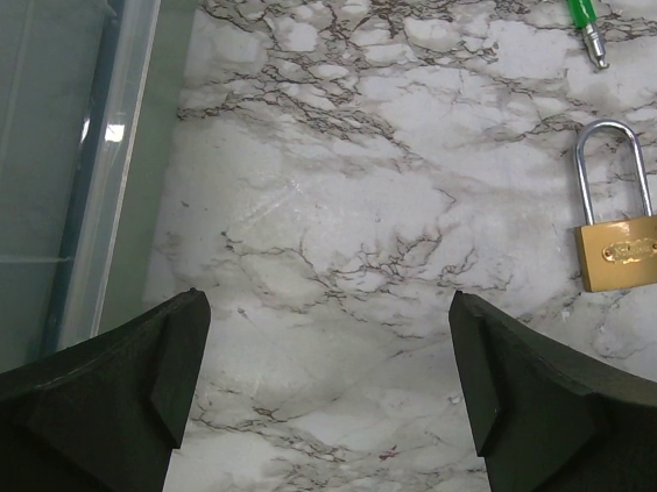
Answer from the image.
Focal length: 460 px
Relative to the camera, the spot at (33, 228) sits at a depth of eighteen centimetres.
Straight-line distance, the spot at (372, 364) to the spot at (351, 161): fourteen centimetres.
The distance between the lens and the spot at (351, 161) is thirty-one centimetres.
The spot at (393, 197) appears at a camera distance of thirty-one centimetres.
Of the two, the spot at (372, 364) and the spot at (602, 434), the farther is the spot at (372, 364).
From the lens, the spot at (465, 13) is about thirty-one centimetres away.
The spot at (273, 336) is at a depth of thirty-one centimetres.
